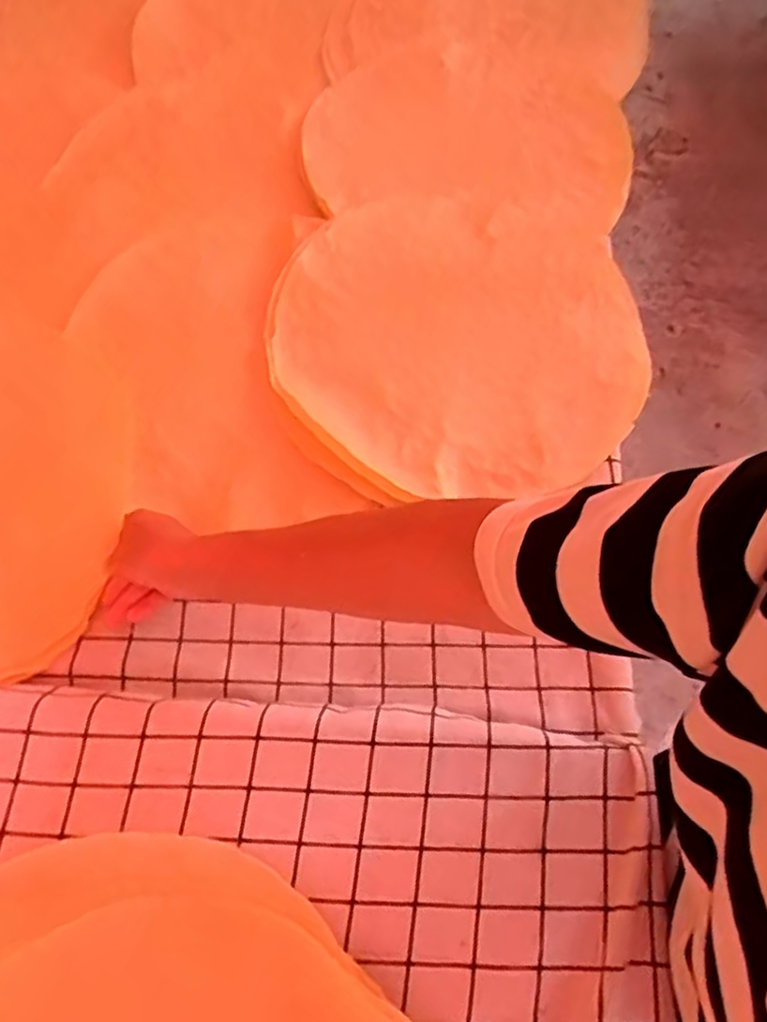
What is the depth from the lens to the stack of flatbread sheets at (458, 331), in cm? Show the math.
Edges: (267, 353), (650, 355)
Physical span across the view ≈ 37.5 cm
Apparent span = √((650 - 267)² + (355 - 353)²) = 383 px
Focal length ≈ 690 px
Depth = focal length × physical span / apparent span = 690 × 37.5 / 383 = 67.6 cm
